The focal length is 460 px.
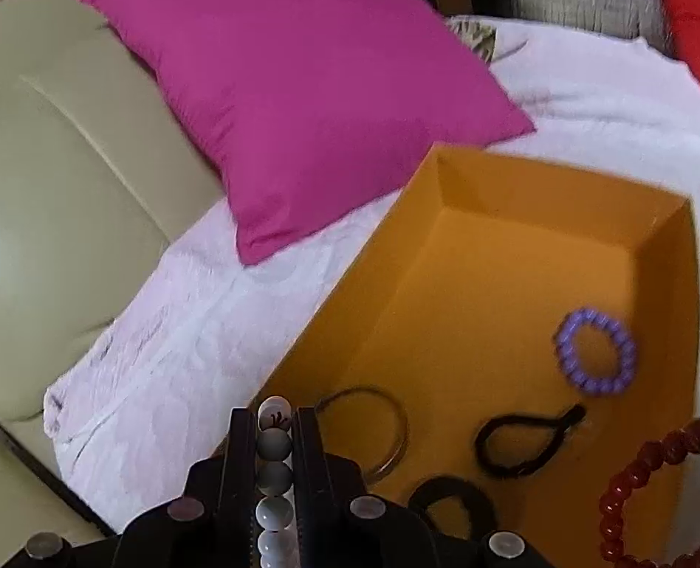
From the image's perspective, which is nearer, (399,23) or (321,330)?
(321,330)

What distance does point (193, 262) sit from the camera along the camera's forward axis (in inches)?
14.59

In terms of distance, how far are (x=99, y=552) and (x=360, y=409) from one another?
0.20 metres

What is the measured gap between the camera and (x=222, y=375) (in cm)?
30.0

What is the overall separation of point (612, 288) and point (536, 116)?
1.240 feet

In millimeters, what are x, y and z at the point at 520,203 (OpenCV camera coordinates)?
(133, -62, 329)

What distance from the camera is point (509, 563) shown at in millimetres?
65

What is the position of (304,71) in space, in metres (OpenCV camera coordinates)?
(-0.033, -0.185, 0.363)

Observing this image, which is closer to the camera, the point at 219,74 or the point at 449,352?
the point at 449,352

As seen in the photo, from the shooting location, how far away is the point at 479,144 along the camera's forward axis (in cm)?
47.2

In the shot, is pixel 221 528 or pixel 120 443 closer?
pixel 221 528

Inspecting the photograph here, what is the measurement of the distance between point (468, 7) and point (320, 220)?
2.422 ft

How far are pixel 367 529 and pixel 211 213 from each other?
0.39m

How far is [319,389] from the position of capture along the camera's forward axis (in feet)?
0.86

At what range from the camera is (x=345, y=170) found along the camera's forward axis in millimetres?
377

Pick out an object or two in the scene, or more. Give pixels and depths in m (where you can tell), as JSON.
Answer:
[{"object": "white bead bracelet", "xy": [276, 511]}, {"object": "pink cushion", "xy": [304, 87], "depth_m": 0.360}, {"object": "dark red bead bracelet", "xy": [666, 500]}, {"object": "orange open box", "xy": [489, 183], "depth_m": 0.332}, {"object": "thin metal bangle", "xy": [378, 426]}, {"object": "purple bead bracelet", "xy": [596, 349]}]

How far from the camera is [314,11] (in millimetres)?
388

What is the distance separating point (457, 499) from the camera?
0.21m
